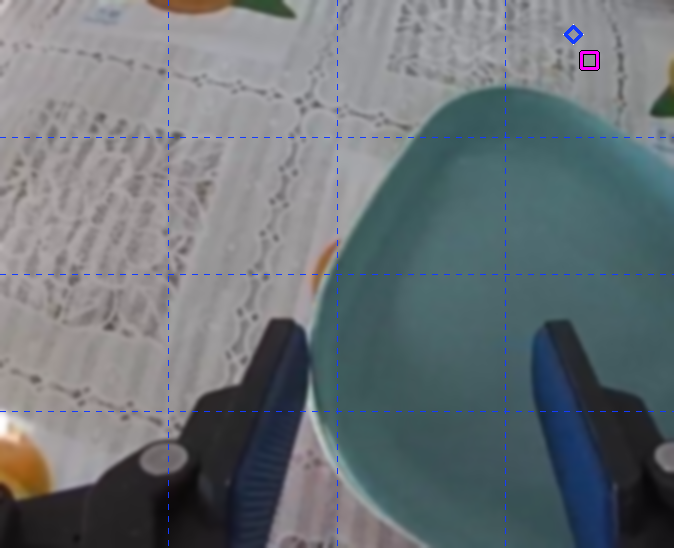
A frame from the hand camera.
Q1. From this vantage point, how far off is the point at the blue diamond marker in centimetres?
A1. 26.3 centimetres

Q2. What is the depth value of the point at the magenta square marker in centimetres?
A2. 25.6 centimetres

